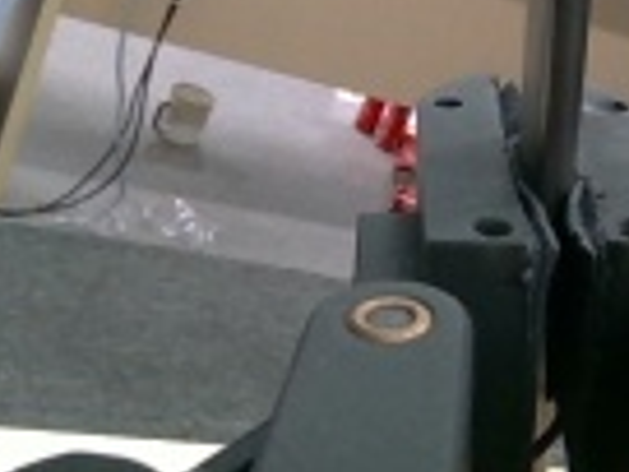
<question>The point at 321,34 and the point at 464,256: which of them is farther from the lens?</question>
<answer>point at 321,34</answer>
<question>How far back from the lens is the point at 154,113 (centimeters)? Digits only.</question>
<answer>200</answer>
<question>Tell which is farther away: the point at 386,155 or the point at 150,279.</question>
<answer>point at 386,155</answer>
